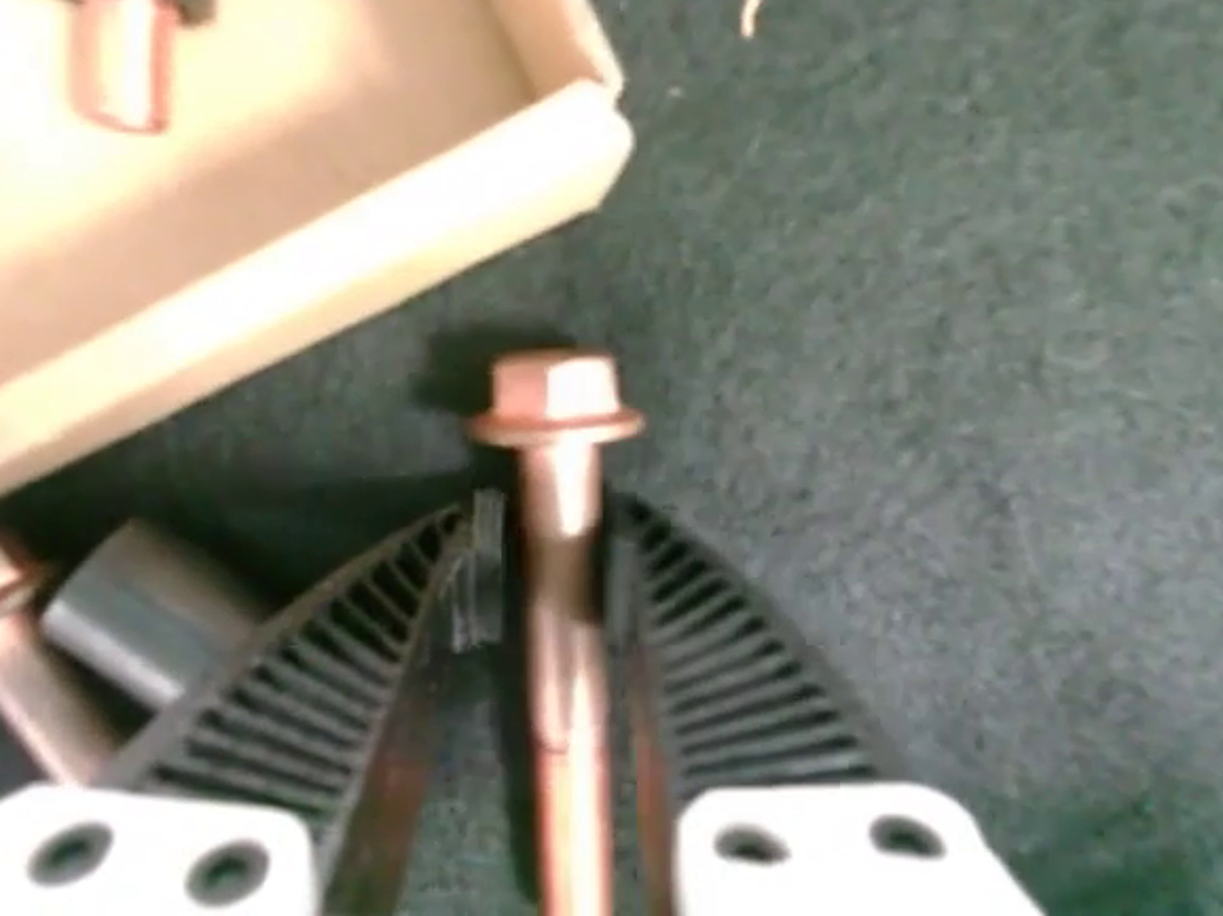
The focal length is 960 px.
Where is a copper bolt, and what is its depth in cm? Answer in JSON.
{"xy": [125, 17], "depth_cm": 10.6}
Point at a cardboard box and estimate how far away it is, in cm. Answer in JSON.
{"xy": [396, 89], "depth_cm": 11.6}
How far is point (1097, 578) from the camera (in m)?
0.124
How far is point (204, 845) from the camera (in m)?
0.070
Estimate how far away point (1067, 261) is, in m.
0.119
